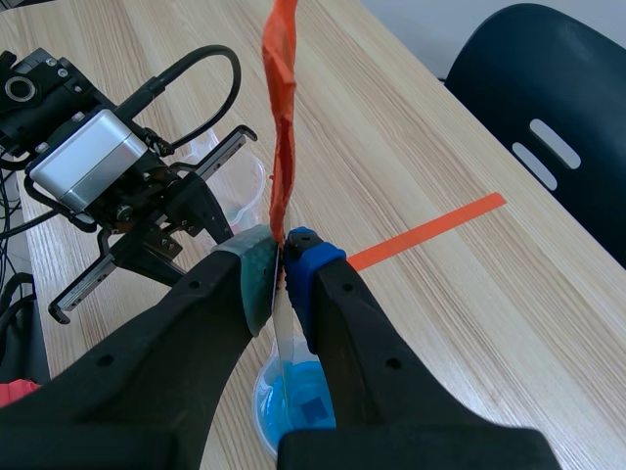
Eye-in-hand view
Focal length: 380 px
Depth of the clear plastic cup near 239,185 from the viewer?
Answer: 0.480 metres from the camera.
